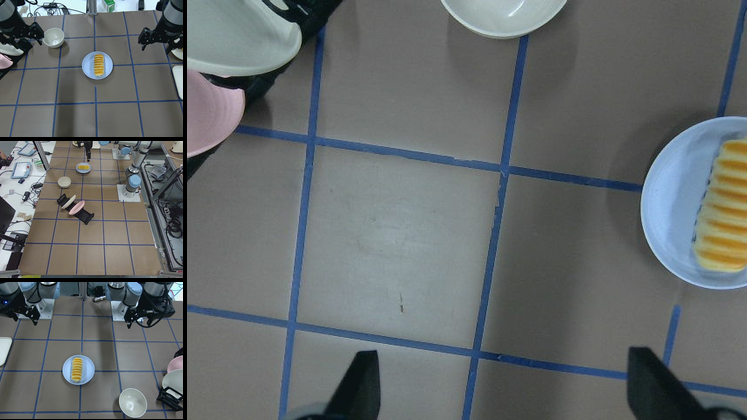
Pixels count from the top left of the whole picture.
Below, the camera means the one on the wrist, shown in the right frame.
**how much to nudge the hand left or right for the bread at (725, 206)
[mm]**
With respect to the gripper tips, the lateral displacement of the bread at (725, 206) is 275 millimetres right.

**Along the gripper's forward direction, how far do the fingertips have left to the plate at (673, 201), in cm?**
Ignoring sideways offset, the plate at (673, 201) is ahead of the fingertips along the gripper's pointing direction by 34.0 centimetres.

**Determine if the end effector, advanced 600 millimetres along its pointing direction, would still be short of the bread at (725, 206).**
No

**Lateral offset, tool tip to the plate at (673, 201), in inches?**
Centering the tool tip on the plate at (673, 201) calls for a sideways translation of 9.1 inches right.

